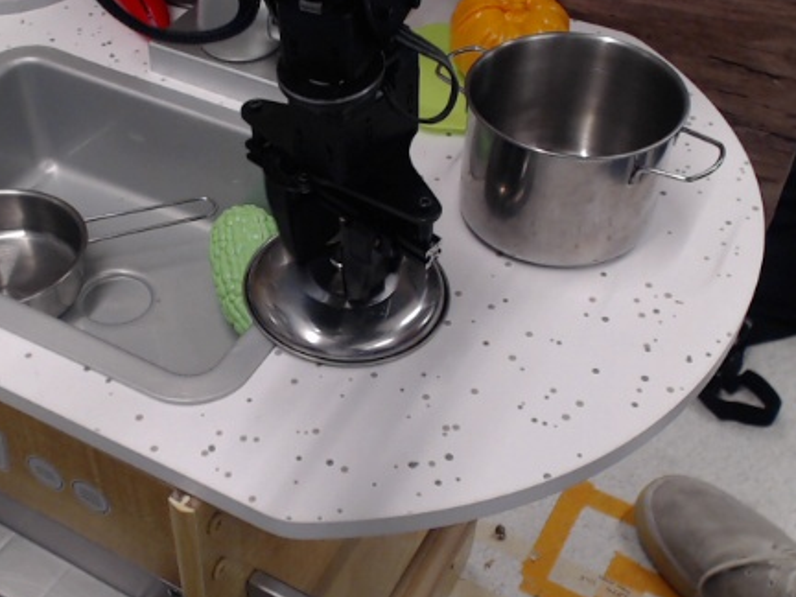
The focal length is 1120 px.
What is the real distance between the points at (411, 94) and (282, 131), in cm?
5.5
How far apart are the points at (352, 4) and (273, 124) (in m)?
0.092
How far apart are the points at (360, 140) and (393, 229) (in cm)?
3.9
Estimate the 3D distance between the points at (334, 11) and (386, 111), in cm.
6.1
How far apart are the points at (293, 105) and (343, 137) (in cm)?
2.4
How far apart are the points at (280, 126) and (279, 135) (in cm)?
0.6
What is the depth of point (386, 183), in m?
0.433
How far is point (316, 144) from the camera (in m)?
0.432
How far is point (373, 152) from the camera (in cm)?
43.8
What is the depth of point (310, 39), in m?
0.393
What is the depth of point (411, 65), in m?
0.427
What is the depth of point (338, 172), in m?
0.433
